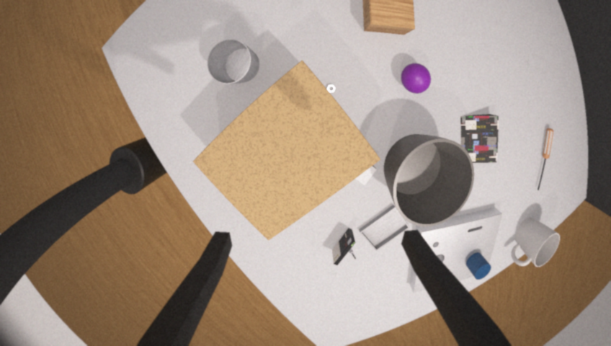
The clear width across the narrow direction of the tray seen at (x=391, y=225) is 4.8 centimetres.
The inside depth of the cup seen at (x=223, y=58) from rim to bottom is 5.9 centimetres.
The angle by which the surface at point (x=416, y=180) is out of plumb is 90°.
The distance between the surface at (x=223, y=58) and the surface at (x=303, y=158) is 18.5 centimetres.
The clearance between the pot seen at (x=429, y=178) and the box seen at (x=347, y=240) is 8.7 centimetres.
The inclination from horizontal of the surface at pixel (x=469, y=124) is 21°.
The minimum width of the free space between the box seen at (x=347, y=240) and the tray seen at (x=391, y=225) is 1.1 centimetres.
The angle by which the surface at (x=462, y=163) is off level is 85°.
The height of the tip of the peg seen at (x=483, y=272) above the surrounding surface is 3.9 centimetres.
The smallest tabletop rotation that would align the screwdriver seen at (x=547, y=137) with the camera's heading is 6°.
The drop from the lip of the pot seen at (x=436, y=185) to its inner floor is 8.0 centimetres.
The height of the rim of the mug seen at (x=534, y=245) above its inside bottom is 8.1 centimetres.
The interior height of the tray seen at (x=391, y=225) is 0.8 centimetres.
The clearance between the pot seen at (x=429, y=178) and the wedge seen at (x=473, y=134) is 3.7 centimetres.
